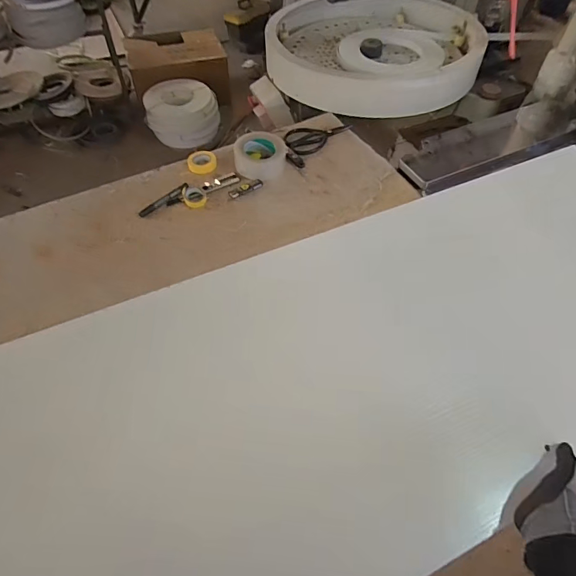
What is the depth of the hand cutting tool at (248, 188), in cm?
91.8
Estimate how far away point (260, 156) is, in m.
0.921
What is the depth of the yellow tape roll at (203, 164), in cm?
97.0
